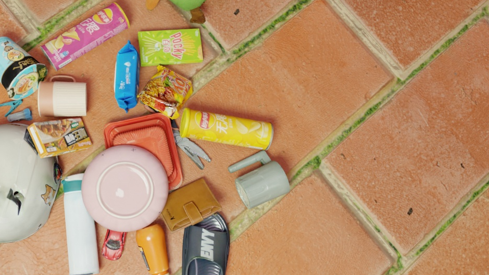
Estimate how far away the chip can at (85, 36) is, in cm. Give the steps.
Edge pixels: (47, 58), (124, 12)
True size parallel to the image plane ≈ 21.5 cm
Apparent size = √((124 - 47)² + (58 - 12)²) = 90 px
Focal length ≈ 480 px
Distance = focal length × true size / apparent size = 480 × 21.5 / 90 = 114.7 cm
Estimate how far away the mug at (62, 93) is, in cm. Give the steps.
Edge pixels: (37, 95), (86, 95)
True size parallel to the image plane ≈ 11.5 cm
Apparent size = 86 - 37 = 49 px
Distance = focal length × true size / apparent size = 480 × 11.5 / 49 = 112.7 cm
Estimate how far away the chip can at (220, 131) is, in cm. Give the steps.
Edge pixels: (180, 122), (272, 137)
True size parallel to the image plane ≈ 22.2 cm
Apparent size = √((272 - 180)² + (137 - 122)²) = 93 px
Distance = focal length × true size / apparent size = 480 × 22.2 / 93 = 114.6 cm
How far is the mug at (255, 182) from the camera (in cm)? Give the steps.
Edge pixels: (236, 189), (282, 168)
True size parallel to the image plane ≈ 12.0 cm
Apparent size = √((282 - 236)² + (189 - 168)²) = 51 px
Distance = focal length × true size / apparent size = 480 × 12.0 / 51 = 112.9 cm
